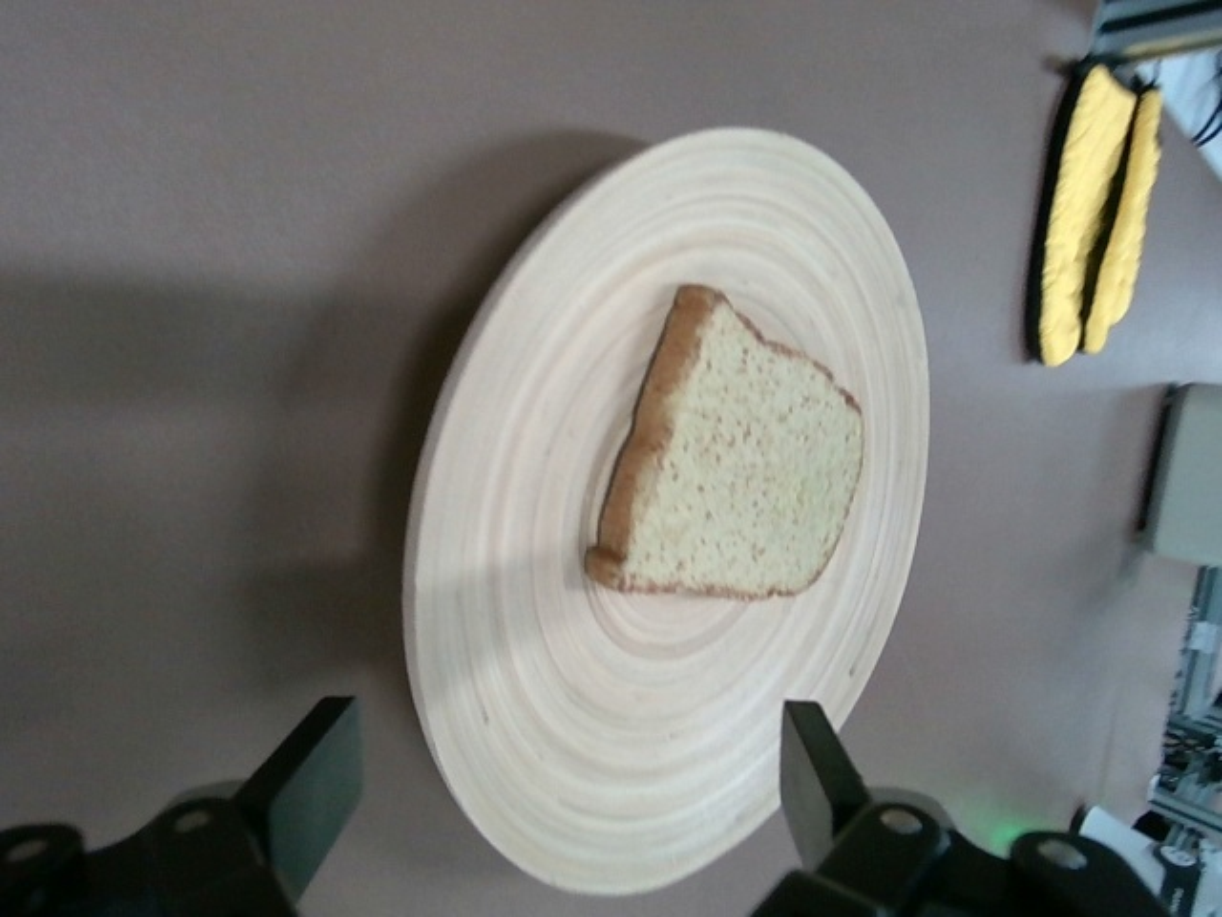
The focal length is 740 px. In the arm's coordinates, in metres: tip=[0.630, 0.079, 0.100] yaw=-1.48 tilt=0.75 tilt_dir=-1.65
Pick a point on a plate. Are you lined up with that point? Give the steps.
Plate: pixel (600, 725)
Spot straight below the gripper: (429, 655)
Error right in the image: about 0.083 m
Error up in the image: about -0.067 m
Image right, in the arm's axes = (cos(yaw), sin(yaw)) = (cos(-1.48), sin(-1.48)) = (0.091, -0.996)
Image up, in the arm's axes = (-sin(yaw), cos(yaw)) = (0.996, 0.091)
Move = error right * image right + error up * image up = 0.083 * (0.091, -0.996) + (-0.067) * (0.996, 0.091) = (-0.059, -0.089) m
New position = tip + move = (0.630, 0.079) + (-0.059, -0.089) = (0.571, -0.010) m
Distance to move = sqrt((-0.059)^2 + (-0.089)^2) = 0.107 m
Lined up (within 0.02 m)? 0.107 >= 0.02, so no
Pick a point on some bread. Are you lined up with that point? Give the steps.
Bread: pixel (736, 472)
Spot straight below the gripper: (429, 655)
Error right in the image: about 0.146 m
Error up in the image: about 0.029 m
Image right, in the arm's axes = (cos(yaw), sin(yaw)) = (cos(-1.48), sin(-1.48)) = (0.091, -0.996)
Image up, in the arm's axes = (-sin(yaw), cos(yaw)) = (0.996, 0.091)
Move = error right * image right + error up * image up = 0.146 * (0.091, -0.996) + 0.029 * (0.996, 0.091) = (0.042, -0.143) m
New position = tip + move = (0.630, 0.079) + (0.042, -0.143) = (0.672, -0.064) m
Distance to move = sqrt(0.042^2 + (-0.143)^2) = 0.149 m
Lined up (within 0.02 m)? 0.149 >= 0.02, so no
